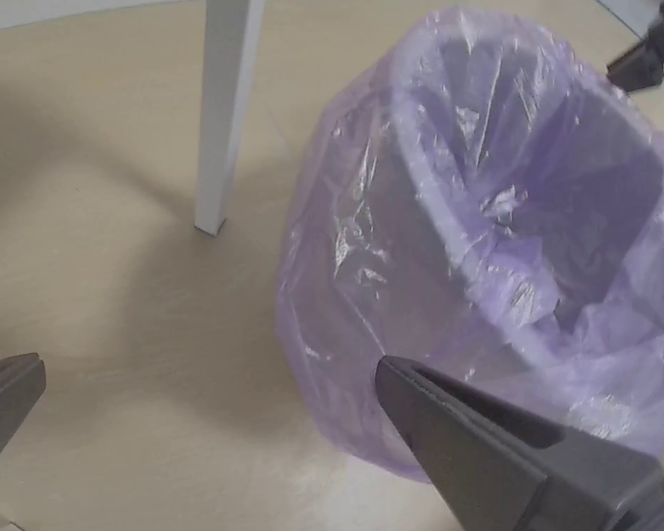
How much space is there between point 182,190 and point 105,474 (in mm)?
275

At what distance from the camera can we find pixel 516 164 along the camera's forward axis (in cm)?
25.5

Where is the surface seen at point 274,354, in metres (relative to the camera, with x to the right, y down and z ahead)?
(-0.047, 0.078, 0.322)

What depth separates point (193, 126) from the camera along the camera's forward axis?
39.2cm

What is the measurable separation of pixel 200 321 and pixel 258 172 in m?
0.180

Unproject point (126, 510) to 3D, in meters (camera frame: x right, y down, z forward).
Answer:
(-0.136, 0.196, 0.230)

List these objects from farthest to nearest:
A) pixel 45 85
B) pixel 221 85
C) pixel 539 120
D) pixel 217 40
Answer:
pixel 45 85, pixel 539 120, pixel 221 85, pixel 217 40

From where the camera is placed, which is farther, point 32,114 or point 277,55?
point 277,55

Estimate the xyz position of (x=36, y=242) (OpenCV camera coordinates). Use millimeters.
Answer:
(-273, -10, 270)

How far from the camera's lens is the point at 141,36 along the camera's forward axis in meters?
0.432

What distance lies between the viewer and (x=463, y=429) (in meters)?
0.075

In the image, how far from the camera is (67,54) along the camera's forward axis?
37.1 cm

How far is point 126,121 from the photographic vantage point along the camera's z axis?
0.362 m

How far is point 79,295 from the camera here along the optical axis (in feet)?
0.894

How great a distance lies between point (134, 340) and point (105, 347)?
26 mm

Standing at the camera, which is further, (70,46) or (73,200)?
(70,46)

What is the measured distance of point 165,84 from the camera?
0.406 metres

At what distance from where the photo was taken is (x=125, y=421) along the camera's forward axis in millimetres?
254

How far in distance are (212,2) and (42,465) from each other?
0.345 meters

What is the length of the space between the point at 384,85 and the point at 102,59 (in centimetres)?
47.4

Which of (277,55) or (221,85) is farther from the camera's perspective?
(277,55)

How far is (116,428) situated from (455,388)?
269 millimetres

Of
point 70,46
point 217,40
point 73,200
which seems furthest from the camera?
point 70,46
